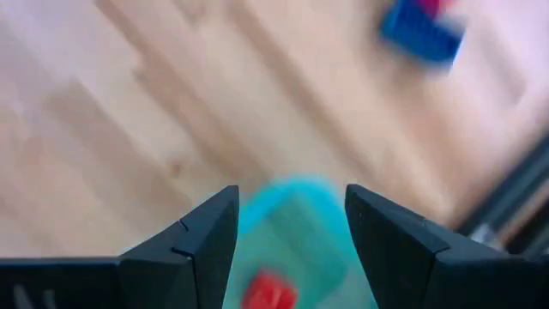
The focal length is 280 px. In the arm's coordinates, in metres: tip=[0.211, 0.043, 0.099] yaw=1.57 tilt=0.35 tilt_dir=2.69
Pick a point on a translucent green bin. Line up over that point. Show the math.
Translucent green bin: at (291, 232)
Where the gripper would land: (262, 168)
Offset right in the image ≈ 0.025 m
Offset up in the image ≈ -0.054 m
Image right, in the arm's axes = (cos(yaw), sin(yaw)) = (cos(1.57), sin(1.57)) = (0.001, 1.000)
Image up, in the arm's axes = (-sin(yaw), cos(yaw)) = (-1.000, 0.001)
Move = offset right × image right + offset up × image up = 0.025 × (0.001, 1.000) + (-0.054) × (-1.000, 0.001) = (0.054, 0.025) m
New position = tip + move = (0.211, 0.043) + (0.054, 0.025) = (0.265, 0.068) m
Distance to move = √(0.054² + 0.025²) = 0.060 m
Lined up before the move (within 0.02 m)? 0.060 ≥ 0.02, so no
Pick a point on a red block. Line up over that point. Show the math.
Red block: at (269, 290)
Where the gripper would land: (262, 168)
Offset right in the image ≈ 0.004 m
Offset up in the image ≈ -0.094 m
Image right, in the arm's axes = (cos(yaw), sin(yaw)) = (cos(1.57), sin(1.57)) = (0.001, 1.000)
Image up, in the arm's axes = (-sin(yaw), cos(yaw)) = (-1.000, 0.001)
Move = offset right × image right + offset up × image up = 0.004 × (0.001, 1.000) + (-0.094) × (-1.000, 0.001) = (0.094, 0.004) m
New position = tip + move = (0.211, 0.043) + (0.094, 0.004) = (0.305, 0.047) m
Distance to move = √(0.094² + 0.004²) = 0.094 m
Lined up before the move (within 0.02 m)? 0.094 ≥ 0.02, so no
